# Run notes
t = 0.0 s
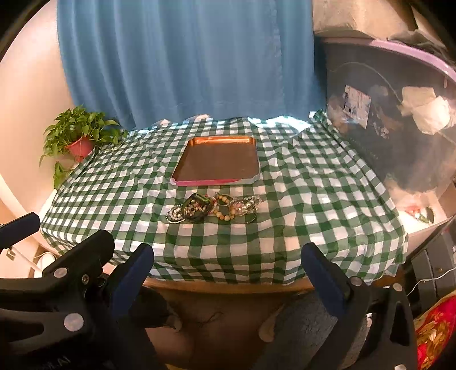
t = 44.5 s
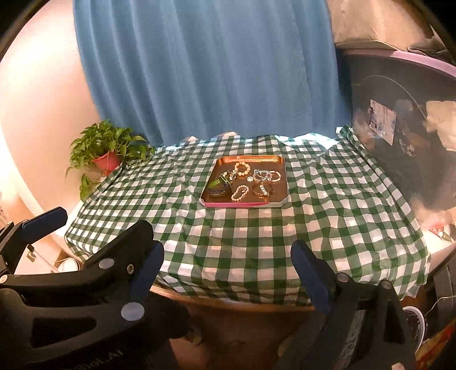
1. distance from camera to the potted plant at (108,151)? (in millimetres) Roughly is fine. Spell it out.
Six hundred ninety-nine millimetres
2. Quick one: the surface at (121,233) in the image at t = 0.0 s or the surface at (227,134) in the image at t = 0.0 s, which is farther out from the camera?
The surface at (227,134) in the image at t = 0.0 s
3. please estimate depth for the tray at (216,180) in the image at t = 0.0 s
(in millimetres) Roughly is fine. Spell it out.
Four hundred sixty-two millimetres
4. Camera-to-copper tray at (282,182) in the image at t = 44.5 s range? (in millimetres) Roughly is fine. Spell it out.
Five hundred twenty-six millimetres
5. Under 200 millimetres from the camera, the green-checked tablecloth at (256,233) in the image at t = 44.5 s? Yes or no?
No
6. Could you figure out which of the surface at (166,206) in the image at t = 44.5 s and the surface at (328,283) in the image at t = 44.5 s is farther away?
The surface at (166,206) in the image at t = 44.5 s
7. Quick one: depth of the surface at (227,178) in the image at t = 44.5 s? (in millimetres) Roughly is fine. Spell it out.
Five hundred eighty-six millimetres
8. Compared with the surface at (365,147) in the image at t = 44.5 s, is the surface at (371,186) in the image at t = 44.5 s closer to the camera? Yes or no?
Yes
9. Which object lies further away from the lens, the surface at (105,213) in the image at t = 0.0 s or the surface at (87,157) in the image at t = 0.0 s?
The surface at (87,157) in the image at t = 0.0 s
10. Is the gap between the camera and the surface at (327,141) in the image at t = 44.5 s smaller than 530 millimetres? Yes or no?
No
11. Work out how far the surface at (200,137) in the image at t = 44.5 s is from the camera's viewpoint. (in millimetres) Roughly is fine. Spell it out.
Eight hundred forty-three millimetres
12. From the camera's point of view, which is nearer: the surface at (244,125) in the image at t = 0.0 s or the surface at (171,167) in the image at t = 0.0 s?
The surface at (171,167) in the image at t = 0.0 s
